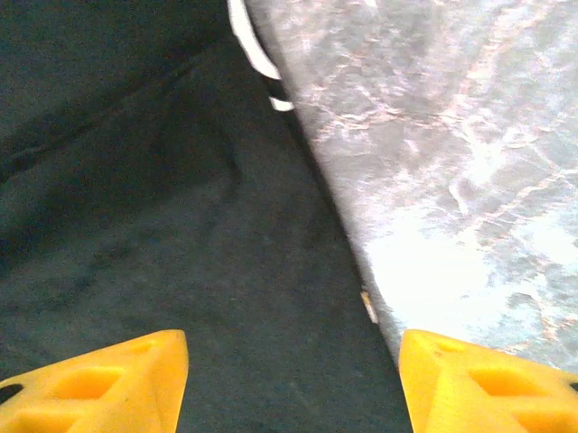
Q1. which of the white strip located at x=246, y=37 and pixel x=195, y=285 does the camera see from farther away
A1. Pixel x=195, y=285

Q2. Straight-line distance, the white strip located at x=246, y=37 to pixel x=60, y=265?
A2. 14.2 cm

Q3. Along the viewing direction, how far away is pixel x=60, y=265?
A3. 17.2 cm

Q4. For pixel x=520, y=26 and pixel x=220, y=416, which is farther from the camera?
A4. Pixel x=220, y=416

